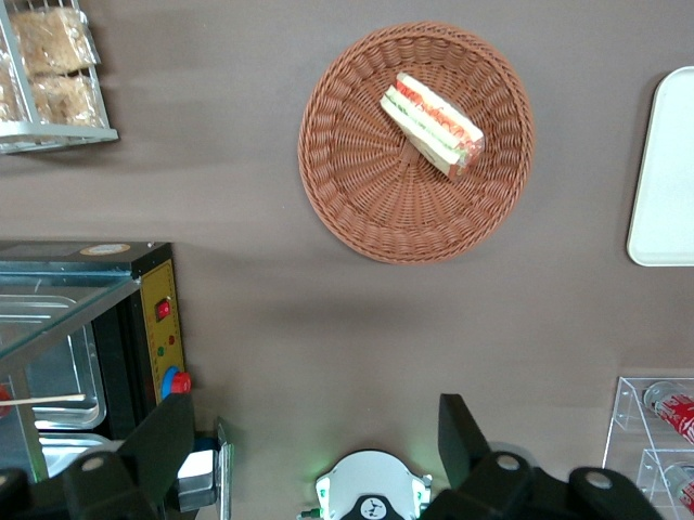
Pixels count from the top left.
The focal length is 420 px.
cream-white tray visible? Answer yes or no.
yes

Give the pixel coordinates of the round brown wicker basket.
(358, 206)

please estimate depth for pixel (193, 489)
around 650 millimetres

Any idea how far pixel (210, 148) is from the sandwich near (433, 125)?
around 309 millimetres

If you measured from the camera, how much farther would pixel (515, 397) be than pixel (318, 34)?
around 141 millimetres

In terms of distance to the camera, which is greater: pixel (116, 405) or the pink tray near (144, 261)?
no pink tray in view

